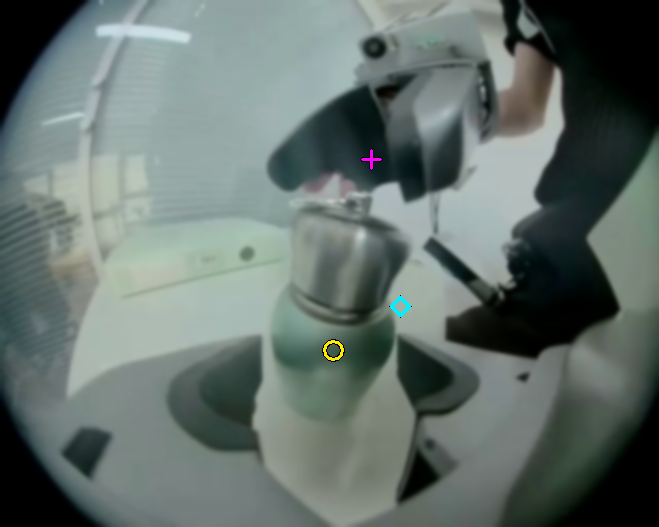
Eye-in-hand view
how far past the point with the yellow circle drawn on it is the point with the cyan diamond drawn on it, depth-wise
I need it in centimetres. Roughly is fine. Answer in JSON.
{"answer_cm": 20}
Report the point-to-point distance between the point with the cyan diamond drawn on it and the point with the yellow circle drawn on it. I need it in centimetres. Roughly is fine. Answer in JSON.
{"answer_cm": 24}
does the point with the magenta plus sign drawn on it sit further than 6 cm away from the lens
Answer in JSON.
{"answer": true}
